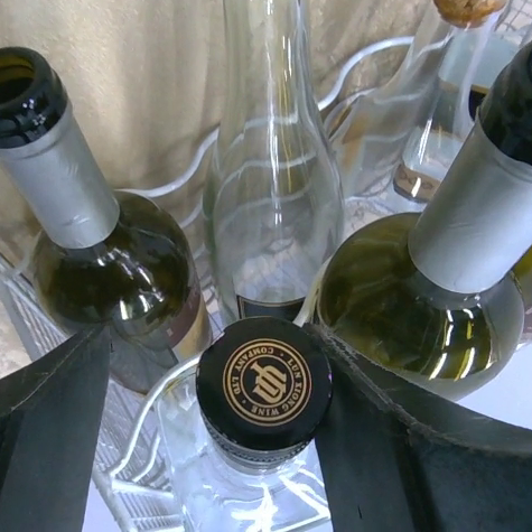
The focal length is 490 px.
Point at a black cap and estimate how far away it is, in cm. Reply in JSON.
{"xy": [263, 372], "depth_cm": 10.2}
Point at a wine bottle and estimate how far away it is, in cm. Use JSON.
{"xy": [111, 258], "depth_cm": 19.1}
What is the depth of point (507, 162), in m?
0.098
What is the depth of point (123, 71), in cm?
20.0
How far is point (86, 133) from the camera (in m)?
0.215
